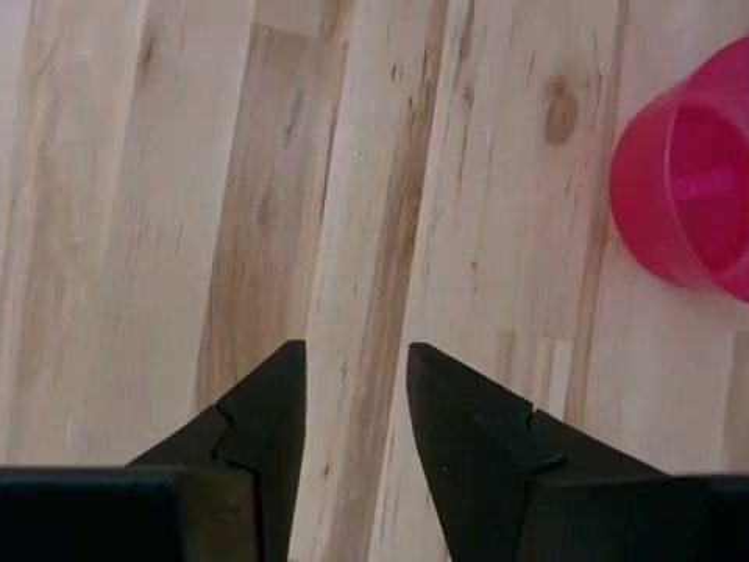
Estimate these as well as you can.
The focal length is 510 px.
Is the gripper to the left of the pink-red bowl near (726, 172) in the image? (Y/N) Y
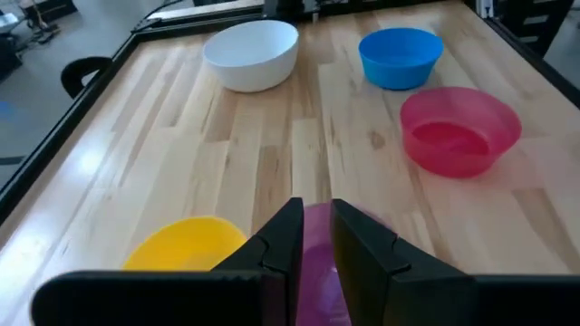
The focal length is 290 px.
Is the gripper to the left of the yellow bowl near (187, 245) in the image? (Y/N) N
